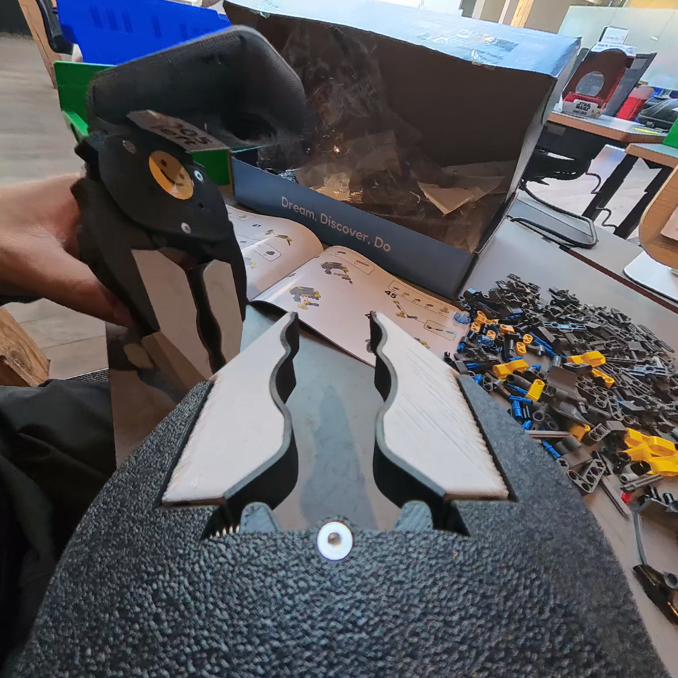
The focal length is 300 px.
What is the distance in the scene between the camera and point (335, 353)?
249 mm

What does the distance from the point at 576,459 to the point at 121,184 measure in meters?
0.307

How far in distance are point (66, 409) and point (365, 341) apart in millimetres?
281

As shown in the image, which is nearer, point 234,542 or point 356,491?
point 234,542

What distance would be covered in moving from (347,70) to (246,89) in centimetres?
28.6

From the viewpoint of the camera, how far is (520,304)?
32.6 centimetres

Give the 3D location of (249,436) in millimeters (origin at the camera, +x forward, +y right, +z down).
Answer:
(74, -22, 24)

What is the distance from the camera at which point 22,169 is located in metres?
1.946

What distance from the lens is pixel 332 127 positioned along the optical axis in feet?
1.174

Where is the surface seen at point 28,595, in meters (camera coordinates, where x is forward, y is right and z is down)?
(0.179, -0.188, 0.155)

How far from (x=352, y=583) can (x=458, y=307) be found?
0.305 m

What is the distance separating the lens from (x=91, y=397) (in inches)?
11.48

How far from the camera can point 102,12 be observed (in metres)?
0.536

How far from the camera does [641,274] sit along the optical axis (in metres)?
0.432

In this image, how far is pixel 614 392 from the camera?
0.255 m

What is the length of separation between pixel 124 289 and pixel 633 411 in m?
0.348

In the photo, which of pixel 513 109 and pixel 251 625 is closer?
pixel 251 625

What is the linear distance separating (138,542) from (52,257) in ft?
0.549

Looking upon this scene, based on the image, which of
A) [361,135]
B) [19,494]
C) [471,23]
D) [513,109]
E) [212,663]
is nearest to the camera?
[212,663]

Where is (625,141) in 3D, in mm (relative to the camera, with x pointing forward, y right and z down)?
(1336, 1229, -843)

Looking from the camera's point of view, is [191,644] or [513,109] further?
[513,109]

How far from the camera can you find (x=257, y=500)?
2.57 inches

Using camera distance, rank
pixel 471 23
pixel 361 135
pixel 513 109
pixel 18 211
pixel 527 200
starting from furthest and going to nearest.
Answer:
pixel 527 200 → pixel 361 135 → pixel 513 109 → pixel 471 23 → pixel 18 211
